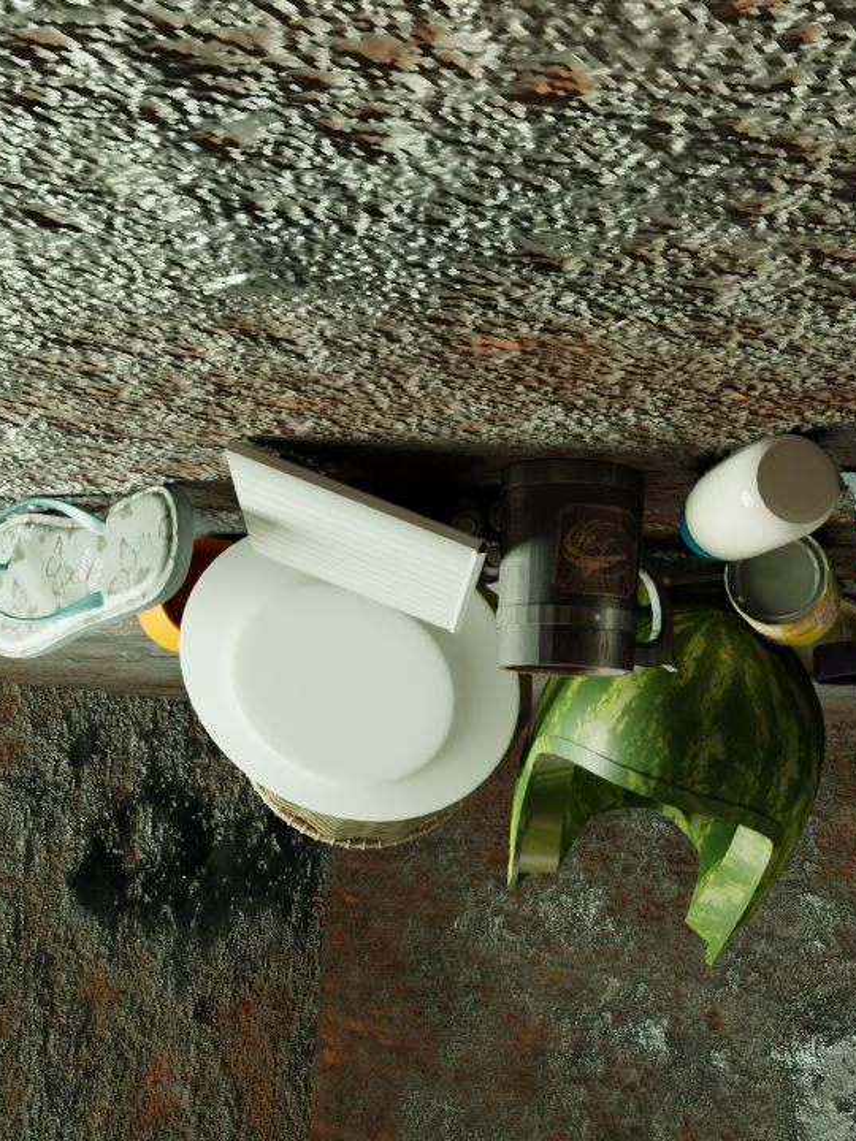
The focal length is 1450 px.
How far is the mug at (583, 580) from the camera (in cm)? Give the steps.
Edges: (583, 460), (583, 675)
Actual size ≈ 11.8 cm
Size in the image = 675 − 460 = 215 px
Distance = focal length × actual size / size in the image = 1450 × 11.8 / 215 = 79.6 cm
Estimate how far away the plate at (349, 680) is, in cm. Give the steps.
Edges: (182, 680), (520, 680)
Actual size ≈ 23.3 cm
Size in the image = 520 − 182 = 338 px
Distance = focal length × actual size / size in the image = 1450 × 23.3 / 338 = 100.0 cm
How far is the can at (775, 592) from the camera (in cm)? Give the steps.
Edges: (735, 611), (834, 576)
Actual size ≈ 6.9 cm
Size in the image = √((834 − 735)² + (611 − 576)²) = 105 px
Distance = focal length × actual size / size in the image = 1450 × 6.9 / 105 = 95.3 cm
